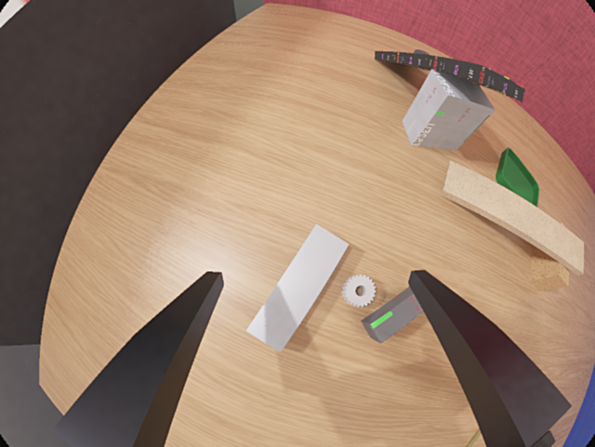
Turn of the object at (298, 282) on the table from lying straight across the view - 57°
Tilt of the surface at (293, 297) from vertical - 90°
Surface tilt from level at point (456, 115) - 90°
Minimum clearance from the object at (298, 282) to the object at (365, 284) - 1.6 cm
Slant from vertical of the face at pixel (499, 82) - 32°
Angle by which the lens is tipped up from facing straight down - 17°
